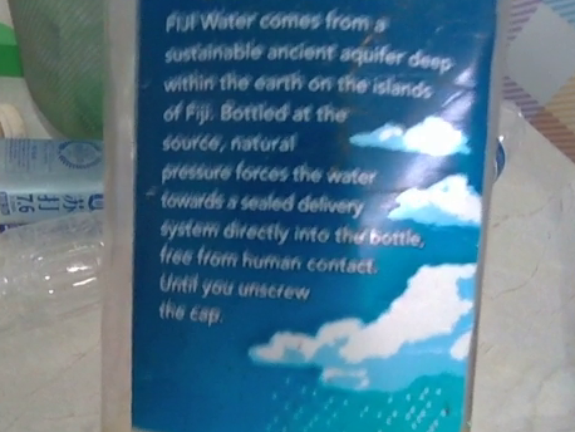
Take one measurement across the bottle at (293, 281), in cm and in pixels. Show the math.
Actual size ≈ 4.6 cm
Edges: (111, 277), (479, 286)
Size in the image = √((479 − 111)² + (286 − 277)²) = 368 px
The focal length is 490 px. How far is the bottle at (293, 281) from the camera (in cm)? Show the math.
Distance = focal length × actual size ÷ size in the image = 490 × 4.6 ÷ 368 = 6.1 cm
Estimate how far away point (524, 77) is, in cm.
64.8
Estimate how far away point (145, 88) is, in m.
0.06
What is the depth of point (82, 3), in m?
0.28
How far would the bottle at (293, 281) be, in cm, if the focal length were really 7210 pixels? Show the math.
Distance = focal length × actual size ÷ size in the image = 7210 × 4.6 ÷ 368 = 90.1 cm
